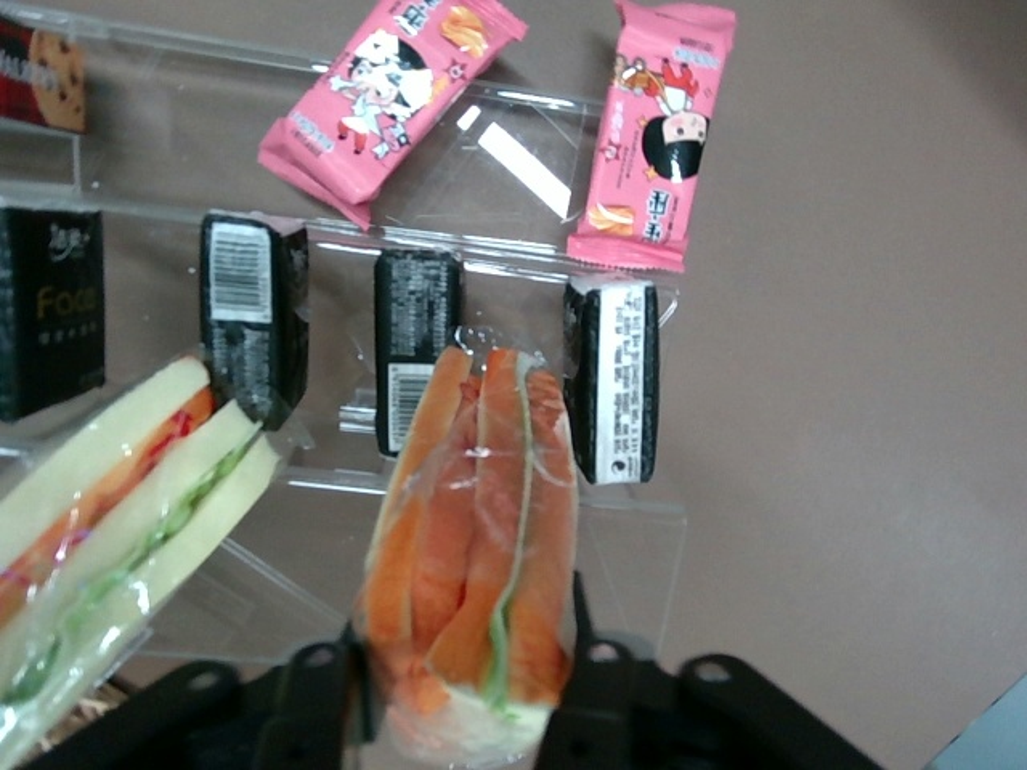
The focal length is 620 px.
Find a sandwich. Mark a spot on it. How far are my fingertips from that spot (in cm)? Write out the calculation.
Where the fingertips would meet: pixel (481, 598), depth: about 15.5 cm
Sandwich: pixel (116, 517), depth: about 17.2 cm
Forward = object depth - fingertip depth = 17.2 - 15.5 = 1.7 cm
Right of the fingertips: about -10.4 cm
Down from the fingertips: about -1.6 cm
Distance = sqrt(forward^2 + right^2 + down^2) = sqrt(1.7^2 + (-10.4)^2 + (-1.6)^2) = 10.7 cm
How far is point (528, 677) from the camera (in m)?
0.11
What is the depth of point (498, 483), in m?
0.15
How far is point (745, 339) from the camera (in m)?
0.37
